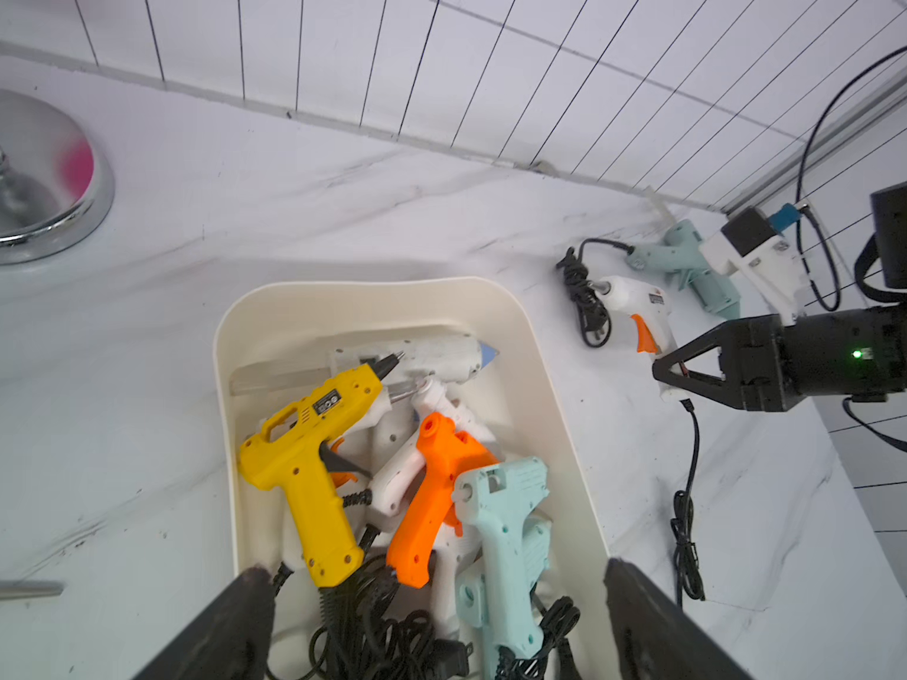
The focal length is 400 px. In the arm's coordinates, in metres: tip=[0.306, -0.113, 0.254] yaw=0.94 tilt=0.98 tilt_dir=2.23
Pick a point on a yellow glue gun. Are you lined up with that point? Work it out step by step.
Yellow glue gun: at (274, 463)
Going straight down, the gripper lands at: (317, 569)
Offset right in the image ≈ -0.034 m
Offset up in the image ≈ 0.060 m
Image right, in the arm's axes = (cos(yaw), sin(yaw)) = (cos(0.94), sin(0.94)) = (0.590, 0.808)
Image up, in the arm's axes = (-sin(yaw), cos(yaw)) = (-0.808, 0.590)
Move = offset right · image right + offset up · image up = -0.034 · (0.590, 0.808) + 0.060 · (-0.808, 0.590) = (-0.069, 0.008) m
Goal = tip + move = (0.306, -0.113) + (-0.069, 0.008) = (0.237, -0.105) m
Length of the move = √((-0.069)² + 0.008²) = 0.069 m
Lined up (within 0.02 m)? 0.069 ≥ 0.02, so no
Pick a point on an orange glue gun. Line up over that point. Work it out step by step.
Orange glue gun: at (454, 453)
Going straight down, the gripper lands at: (317, 569)
Offset right in the image ≈ 0.090 m
Offset up in the image ≈ 0.072 m
Image right, in the arm's axes = (cos(yaw), sin(yaw)) = (cos(0.94), sin(0.94)) = (0.590, 0.808)
Image up, in the arm's axes = (-sin(yaw), cos(yaw)) = (-0.808, 0.590)
Move = offset right · image right + offset up · image up = 0.090 · (0.590, 0.808) + 0.072 · (-0.808, 0.590) = (-0.005, 0.115) m
Goal = tip + move = (0.306, -0.113) + (-0.005, 0.115) = (0.301, 0.002) m
Length of the move = √((-0.005)² + 0.115²) = 0.115 m
Lined up to begin with (within 0.02 m)? 0.115 ≥ 0.02, so no
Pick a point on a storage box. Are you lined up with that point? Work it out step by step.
Storage box: at (286, 320)
Going straight down, the gripper lands at: (317, 569)
Offset right in the image ≈ -0.041 m
Offset up in the image ≈ 0.175 m
Image right, in the arm's axes = (cos(yaw), sin(yaw)) = (cos(0.94), sin(0.94)) = (0.590, 0.808)
Image up, in the arm's axes = (-sin(yaw), cos(yaw)) = (-0.808, 0.590)
Move = offset right · image right + offset up · image up = -0.041 · (0.590, 0.808) + 0.175 · (-0.808, 0.590) = (-0.166, 0.070) m
Goal = tip + move = (0.306, -0.113) + (-0.166, 0.070) = (0.140, -0.043) m
Length of the move = √((-0.166)² + 0.070²) = 0.180 m
Lined up (within 0.02 m)? 0.180 ≥ 0.02, so no
